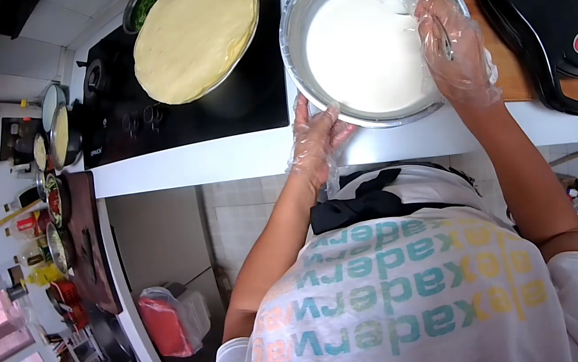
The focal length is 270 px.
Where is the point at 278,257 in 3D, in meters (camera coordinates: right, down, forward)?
(-0.014, 0.093, 0.327)

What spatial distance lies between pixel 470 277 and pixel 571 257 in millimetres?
128

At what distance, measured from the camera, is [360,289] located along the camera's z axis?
0.593ft

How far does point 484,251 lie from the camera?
5.87 inches

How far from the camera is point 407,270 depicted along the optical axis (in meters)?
0.173

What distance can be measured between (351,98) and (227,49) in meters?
0.223

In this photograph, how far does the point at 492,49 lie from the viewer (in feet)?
1.121

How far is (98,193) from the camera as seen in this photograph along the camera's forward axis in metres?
0.768

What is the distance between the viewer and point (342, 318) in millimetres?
170

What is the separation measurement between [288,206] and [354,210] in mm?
97

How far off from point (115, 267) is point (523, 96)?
1215 millimetres

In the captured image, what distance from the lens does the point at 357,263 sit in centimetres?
20.3

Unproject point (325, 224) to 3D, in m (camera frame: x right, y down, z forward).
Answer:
(0.039, 0.048, 0.294)

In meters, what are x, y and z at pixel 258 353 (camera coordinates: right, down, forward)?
(-0.031, 0.137, 0.186)

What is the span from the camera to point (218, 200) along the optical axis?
4.934 feet

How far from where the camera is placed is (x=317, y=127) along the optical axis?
35.8 cm

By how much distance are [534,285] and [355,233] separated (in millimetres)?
169
